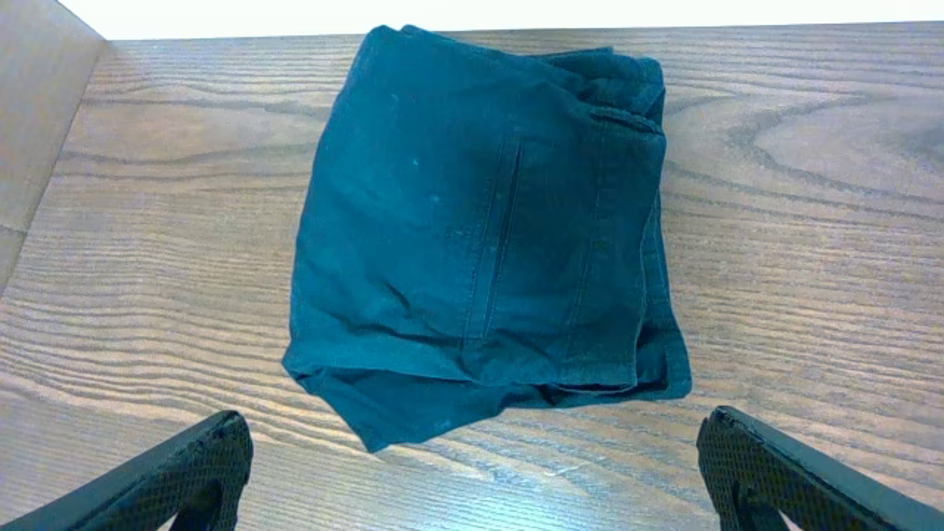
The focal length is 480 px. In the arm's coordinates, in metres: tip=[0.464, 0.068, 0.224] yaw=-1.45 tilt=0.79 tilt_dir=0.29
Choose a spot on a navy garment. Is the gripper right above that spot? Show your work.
Navy garment: pixel (480, 279)
Going straight down, the gripper lands at: (529, 429)
Offset right in the picture ≈ -0.029 m
Offset up in the picture ≈ 0.094 m
Picture right, in the arm's axes = (cos(yaw), sin(yaw)) = (cos(-1.45), sin(-1.45)) = (0.121, -0.993)
Picture up, in the arm's axes = (-sin(yaw), cos(yaw)) = (0.993, 0.121)
Move = offset right * picture right + offset up * picture up = -0.029 * (0.121, -0.993) + 0.094 * (0.993, 0.121) = (0.090, 0.040) m
Goal = tip + move = (0.464, 0.068) + (0.090, 0.040) = (0.554, 0.108) m
Length of the move = sqrt(0.090^2 + 0.040^2) = 0.098 m
Lined up (within 0.02 m)? 0.098 >= 0.02, so no
